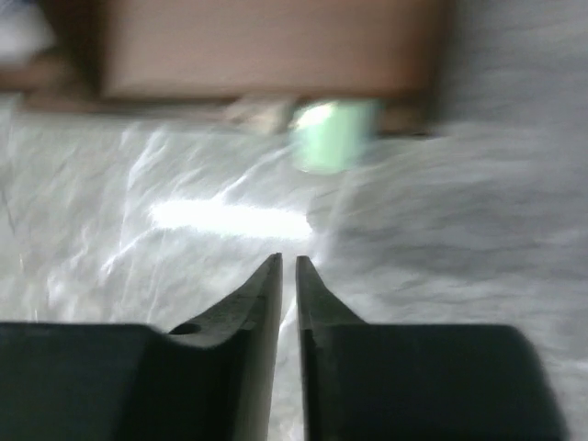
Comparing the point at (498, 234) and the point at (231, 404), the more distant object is the point at (498, 234).
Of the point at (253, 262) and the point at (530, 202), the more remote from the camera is the point at (253, 262).
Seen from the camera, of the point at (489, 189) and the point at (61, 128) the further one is the point at (61, 128).
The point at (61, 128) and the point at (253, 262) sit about 12.6 centimeters from each other.
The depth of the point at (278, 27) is 14.6 centimeters.
